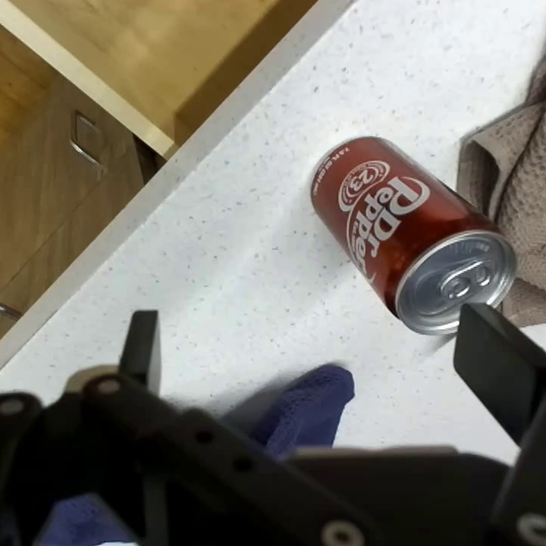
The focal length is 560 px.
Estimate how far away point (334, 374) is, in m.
0.39
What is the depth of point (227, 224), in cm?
31.3
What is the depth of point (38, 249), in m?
0.53
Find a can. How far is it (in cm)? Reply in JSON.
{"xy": [430, 251], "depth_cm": 22.2}
